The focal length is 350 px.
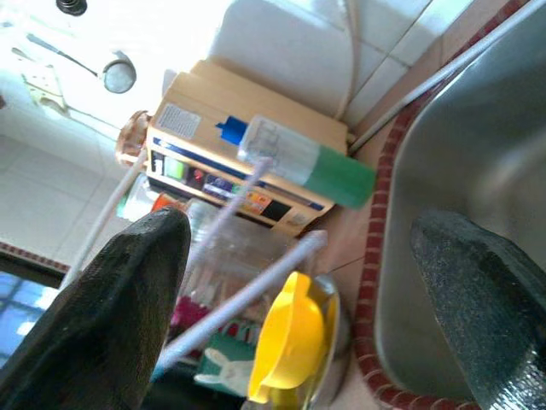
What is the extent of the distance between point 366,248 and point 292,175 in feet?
0.404

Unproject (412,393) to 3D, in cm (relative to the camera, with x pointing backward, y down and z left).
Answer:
(-24.9, 14.1, -10.2)

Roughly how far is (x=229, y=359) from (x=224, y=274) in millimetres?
124

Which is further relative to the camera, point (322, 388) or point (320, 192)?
point (320, 192)

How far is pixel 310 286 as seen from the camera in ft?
1.263

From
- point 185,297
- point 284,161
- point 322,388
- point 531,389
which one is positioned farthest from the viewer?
point 185,297

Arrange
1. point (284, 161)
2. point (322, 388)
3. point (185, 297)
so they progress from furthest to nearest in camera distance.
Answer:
point (185, 297), point (284, 161), point (322, 388)

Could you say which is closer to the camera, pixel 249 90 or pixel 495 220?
pixel 495 220

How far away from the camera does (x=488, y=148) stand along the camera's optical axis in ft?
1.352

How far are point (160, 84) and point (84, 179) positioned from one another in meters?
0.495

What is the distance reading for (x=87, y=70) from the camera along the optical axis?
2.172ft

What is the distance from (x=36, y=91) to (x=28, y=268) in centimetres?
44.7

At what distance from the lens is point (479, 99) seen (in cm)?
37.2

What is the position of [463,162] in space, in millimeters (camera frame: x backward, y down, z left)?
(-424, -47, -237)

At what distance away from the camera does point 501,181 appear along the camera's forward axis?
420mm

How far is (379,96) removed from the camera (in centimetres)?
51.8

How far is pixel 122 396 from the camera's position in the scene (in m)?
0.063

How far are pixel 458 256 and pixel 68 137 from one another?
3.331 feet

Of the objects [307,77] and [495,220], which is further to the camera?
[307,77]

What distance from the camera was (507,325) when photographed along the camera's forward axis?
6.3 centimetres

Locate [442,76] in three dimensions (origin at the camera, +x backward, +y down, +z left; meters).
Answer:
(-0.373, -0.135, -0.186)

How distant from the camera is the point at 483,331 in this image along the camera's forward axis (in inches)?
2.76

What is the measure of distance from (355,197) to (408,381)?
215 millimetres
